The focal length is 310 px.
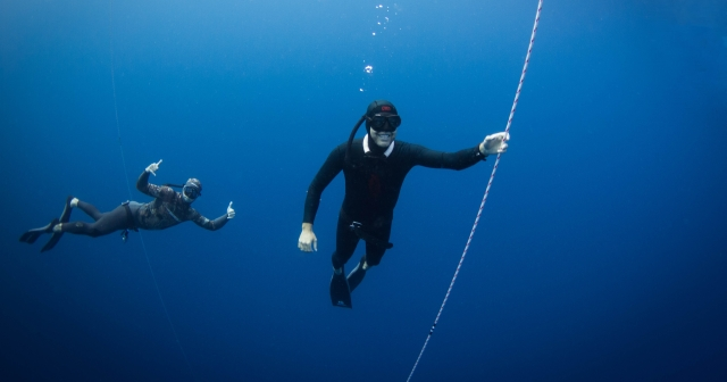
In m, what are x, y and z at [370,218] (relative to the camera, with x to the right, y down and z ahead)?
(0.07, 0.28, 3.13)

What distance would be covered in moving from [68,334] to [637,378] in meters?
20.7

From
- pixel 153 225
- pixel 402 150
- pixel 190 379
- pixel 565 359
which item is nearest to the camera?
pixel 402 150

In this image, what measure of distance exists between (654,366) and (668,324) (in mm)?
1852

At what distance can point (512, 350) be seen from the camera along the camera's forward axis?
1148 centimetres

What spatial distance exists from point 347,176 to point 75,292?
16.0 m

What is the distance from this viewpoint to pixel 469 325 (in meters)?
12.2

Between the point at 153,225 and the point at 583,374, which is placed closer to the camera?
the point at 153,225

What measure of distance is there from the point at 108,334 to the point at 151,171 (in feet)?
32.8

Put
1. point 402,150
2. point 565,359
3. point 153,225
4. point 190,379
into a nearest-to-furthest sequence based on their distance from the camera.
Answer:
point 402,150, point 153,225, point 190,379, point 565,359

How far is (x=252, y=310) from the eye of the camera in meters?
12.1

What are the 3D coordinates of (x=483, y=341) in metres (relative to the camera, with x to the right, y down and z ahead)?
(4.67, 5.86, 12.05)

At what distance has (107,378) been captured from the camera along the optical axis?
31.6 feet

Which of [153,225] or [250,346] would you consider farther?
[250,346]

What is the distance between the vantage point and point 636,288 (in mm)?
12430

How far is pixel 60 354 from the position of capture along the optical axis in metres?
10.4

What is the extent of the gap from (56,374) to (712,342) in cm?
2332

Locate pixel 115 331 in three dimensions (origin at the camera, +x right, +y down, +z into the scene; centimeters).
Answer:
(-870, 492, 1084)

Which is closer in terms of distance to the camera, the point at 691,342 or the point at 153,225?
the point at 153,225

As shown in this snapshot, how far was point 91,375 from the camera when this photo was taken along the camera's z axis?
9641 mm

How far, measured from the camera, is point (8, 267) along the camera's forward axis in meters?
13.3

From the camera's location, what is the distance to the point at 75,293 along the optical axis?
12812 mm

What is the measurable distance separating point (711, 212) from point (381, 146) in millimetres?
16663
